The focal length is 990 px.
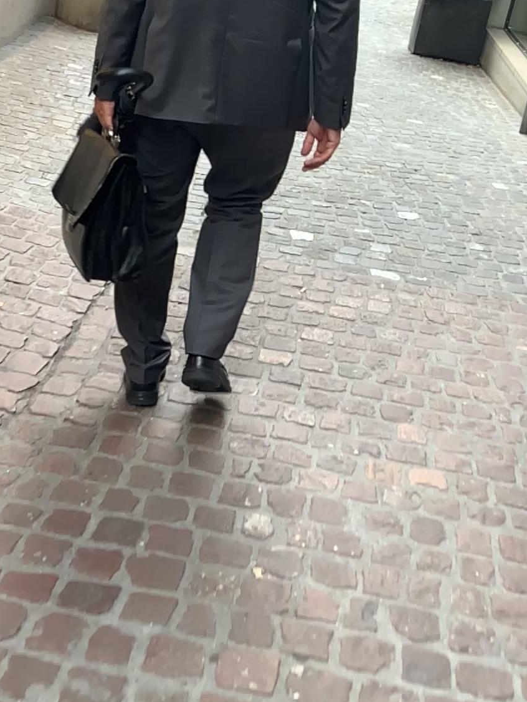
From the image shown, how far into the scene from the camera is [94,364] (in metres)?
2.73

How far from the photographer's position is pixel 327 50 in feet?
6.87

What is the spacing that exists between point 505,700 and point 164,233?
1.17 m

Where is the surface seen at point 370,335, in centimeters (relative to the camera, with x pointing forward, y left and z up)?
(318, -34, 5)

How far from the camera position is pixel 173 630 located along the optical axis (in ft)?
6.10

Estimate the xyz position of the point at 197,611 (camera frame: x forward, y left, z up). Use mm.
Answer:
(1913, 121, -482)

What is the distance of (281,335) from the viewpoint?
10.2 ft

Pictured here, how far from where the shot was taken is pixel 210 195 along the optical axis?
2.36 meters

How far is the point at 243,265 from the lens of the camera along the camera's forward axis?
2.38 meters

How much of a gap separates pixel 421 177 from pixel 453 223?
600mm

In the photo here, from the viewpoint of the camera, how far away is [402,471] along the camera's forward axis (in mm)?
2463

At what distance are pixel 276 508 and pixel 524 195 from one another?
306 centimetres

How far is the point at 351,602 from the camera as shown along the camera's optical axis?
2.00 meters

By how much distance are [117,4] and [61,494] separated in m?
1.05

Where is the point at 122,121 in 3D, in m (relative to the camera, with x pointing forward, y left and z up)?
(2.20, 0.32, 0.51)

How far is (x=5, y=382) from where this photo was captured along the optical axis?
2.56 meters
